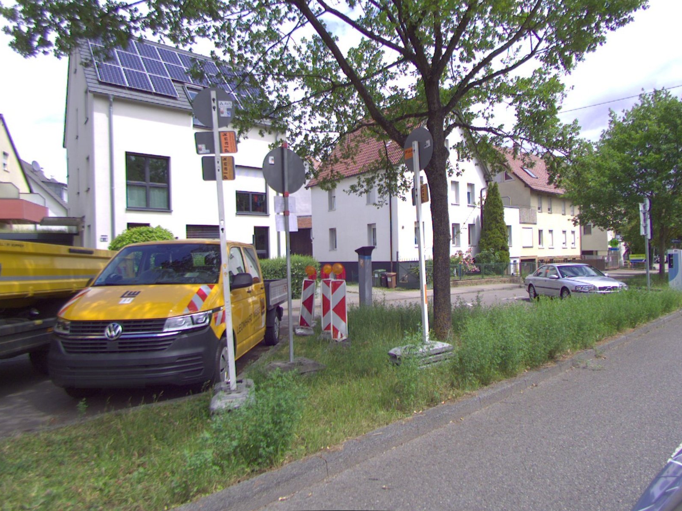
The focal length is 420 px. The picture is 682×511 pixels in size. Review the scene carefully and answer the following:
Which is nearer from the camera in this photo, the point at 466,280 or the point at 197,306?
the point at 197,306

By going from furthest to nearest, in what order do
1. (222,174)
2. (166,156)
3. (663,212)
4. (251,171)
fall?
(663,212) → (251,171) → (166,156) → (222,174)

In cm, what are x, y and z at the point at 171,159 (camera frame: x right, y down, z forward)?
(-722, -394, 1806)

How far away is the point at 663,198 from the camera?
21.2 meters

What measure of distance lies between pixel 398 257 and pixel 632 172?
53.2 ft

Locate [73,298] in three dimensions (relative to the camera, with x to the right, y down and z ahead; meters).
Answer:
(-3.14, 0.49, 4.98)

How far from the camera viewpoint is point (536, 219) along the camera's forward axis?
36246mm

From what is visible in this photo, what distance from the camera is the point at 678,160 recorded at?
21.3 metres

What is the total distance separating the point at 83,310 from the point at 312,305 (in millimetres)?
5399

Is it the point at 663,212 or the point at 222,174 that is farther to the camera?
the point at 663,212

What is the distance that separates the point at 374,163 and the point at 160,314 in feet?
26.0

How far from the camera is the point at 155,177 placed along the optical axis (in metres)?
20.9

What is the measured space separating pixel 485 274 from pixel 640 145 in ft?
36.7

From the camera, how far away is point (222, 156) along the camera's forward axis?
4.33 m

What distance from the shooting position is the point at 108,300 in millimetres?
4682

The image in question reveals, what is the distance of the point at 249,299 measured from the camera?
6229mm

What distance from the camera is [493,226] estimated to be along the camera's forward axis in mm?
30270

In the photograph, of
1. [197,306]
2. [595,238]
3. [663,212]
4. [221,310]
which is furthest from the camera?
[595,238]

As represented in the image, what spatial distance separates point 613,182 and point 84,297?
2997 centimetres

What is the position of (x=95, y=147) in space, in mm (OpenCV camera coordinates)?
(-9443, -3990, 16299)

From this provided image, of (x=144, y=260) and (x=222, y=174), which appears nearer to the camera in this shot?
(x=222, y=174)

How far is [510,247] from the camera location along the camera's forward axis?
30.2 m

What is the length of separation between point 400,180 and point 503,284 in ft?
55.0
